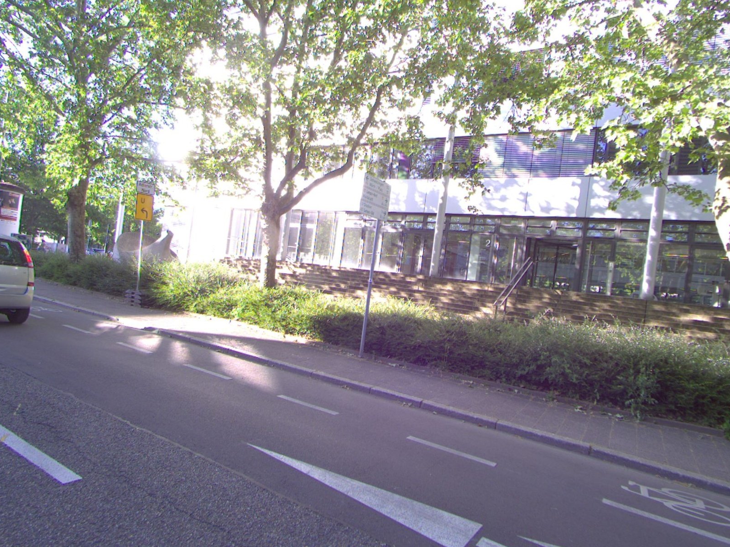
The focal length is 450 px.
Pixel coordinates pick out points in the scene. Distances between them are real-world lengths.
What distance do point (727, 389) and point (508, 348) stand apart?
3131mm

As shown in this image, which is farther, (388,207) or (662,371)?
(388,207)

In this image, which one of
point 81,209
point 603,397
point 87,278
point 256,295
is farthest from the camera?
point 81,209

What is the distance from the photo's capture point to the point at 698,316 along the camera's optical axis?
43.0ft

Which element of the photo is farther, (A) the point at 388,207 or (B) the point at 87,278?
(B) the point at 87,278

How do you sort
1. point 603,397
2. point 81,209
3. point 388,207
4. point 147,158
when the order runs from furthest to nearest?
point 147,158, point 81,209, point 388,207, point 603,397

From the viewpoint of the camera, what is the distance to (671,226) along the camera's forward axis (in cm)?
2139

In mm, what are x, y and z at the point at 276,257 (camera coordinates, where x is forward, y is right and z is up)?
(11935, -2357, 397)

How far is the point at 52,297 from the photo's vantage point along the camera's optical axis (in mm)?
13096

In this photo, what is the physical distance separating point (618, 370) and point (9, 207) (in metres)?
29.3

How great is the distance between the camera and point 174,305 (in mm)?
12489

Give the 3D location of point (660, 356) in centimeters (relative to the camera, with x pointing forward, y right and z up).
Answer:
(686, 451, -123)

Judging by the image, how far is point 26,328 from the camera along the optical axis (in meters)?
8.24

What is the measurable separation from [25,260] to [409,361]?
7.36m

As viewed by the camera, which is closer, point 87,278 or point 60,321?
point 60,321

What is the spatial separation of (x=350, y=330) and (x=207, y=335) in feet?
10.1

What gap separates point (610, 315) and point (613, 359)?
707 centimetres

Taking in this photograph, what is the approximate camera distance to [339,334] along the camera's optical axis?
9.89m

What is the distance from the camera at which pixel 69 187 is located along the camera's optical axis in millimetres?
18210

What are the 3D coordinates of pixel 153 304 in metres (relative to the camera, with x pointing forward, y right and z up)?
(12.93, -6.11, -0.86)

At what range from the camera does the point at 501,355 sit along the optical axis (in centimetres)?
818

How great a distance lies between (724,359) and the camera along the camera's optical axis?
281 inches

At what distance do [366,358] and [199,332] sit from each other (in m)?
3.81
